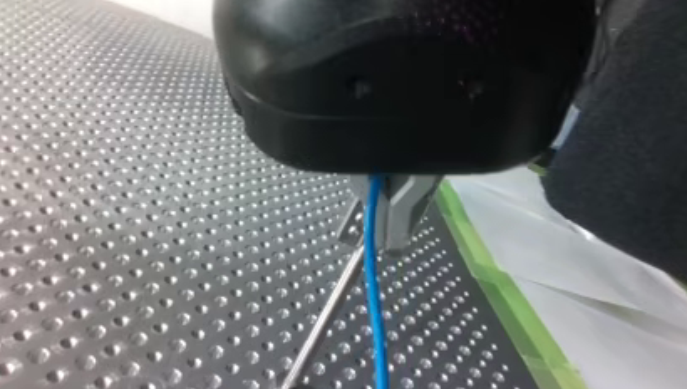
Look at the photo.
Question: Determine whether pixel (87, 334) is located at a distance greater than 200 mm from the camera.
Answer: yes

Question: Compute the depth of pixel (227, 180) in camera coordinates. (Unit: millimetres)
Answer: 440 mm

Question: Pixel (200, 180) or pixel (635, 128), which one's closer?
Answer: pixel (200, 180)

